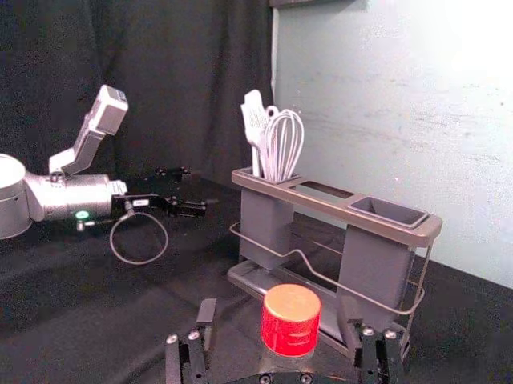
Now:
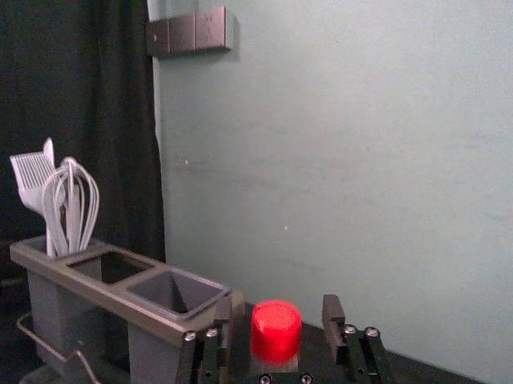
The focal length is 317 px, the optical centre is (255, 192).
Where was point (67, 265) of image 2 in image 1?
[288, 187]
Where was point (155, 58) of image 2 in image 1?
[275, 8]
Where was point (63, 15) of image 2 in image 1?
out of view
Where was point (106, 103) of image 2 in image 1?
[230, 54]
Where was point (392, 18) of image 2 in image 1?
out of view
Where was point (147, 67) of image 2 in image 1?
[268, 17]
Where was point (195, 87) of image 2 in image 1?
[314, 38]
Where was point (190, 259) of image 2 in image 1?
hidden
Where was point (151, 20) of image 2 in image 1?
out of view
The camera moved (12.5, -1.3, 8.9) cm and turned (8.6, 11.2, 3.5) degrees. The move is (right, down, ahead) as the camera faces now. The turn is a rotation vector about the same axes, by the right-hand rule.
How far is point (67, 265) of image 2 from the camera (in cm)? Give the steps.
Match in image 1: (288, 187)
Lens distortion: small
Corrected for the turn = (288, 187) rotated by (-8.6, -11.2, -3.5) degrees = (227, 235)
Shift in x = 227 - 67 = 160 px
Pixels from centre = 227 - 255 = -28 px
Depth = (focal length * move right - pixels from centre * move ahead) / shift = (317 * 12.5 - (-28) * 8.9) / 160 = (3962.5 - (-249.2)) / 160 = 4211.7 / 160 = 26.3 cm
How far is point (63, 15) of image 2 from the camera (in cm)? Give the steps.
Match in image 1: out of view, so can't triangulate
Depth: about 73.9 cm
